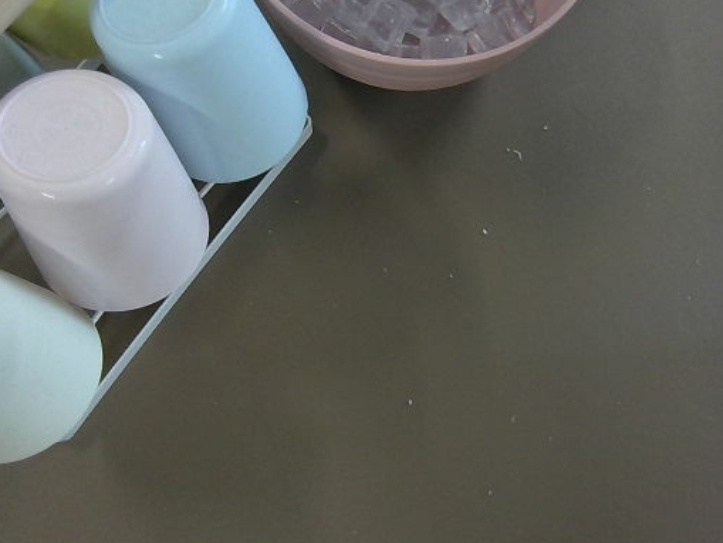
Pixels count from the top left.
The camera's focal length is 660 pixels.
Along the camera's viewing axis, the spot at x=117, y=518 is 0.36 m out.
The estimated depth of the spot at x=243, y=518 from the camera is 0.36 m.
From where the picture was taken, the spot at x=512, y=161 is about 0.41 m away.
Depth-wise, of the spot at x=100, y=275 and the spot at x=191, y=434, the nearer is the spot at x=100, y=275.
